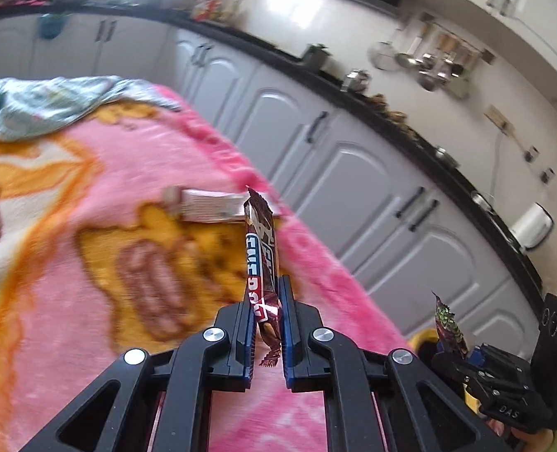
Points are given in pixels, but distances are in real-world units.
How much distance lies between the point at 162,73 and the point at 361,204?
4.581 feet

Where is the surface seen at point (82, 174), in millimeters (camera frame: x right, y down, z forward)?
(-224, -60, 225)

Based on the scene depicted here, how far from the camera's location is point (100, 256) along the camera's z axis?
0.593ft

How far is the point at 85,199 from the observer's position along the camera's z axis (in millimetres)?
205

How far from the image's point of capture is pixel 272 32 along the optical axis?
1.359 m

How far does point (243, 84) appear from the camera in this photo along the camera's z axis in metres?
0.952

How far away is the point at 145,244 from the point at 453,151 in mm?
1312

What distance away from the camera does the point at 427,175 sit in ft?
2.141

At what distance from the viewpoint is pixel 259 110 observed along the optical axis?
0.943 m

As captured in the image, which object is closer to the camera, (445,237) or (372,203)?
(445,237)

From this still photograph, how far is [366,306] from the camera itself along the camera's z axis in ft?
1.012

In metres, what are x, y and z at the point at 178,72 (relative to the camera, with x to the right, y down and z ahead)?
(-0.558, -0.879, 1.173)

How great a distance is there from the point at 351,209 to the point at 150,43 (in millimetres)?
1476

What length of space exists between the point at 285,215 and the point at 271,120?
0.675 metres

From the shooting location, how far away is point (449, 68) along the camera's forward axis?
0.839 m

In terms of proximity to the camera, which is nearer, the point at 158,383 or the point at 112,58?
the point at 158,383

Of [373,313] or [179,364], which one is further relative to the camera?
[373,313]

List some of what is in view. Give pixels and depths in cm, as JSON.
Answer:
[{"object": "pink blanket", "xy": [58, 253], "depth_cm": 15.5}]
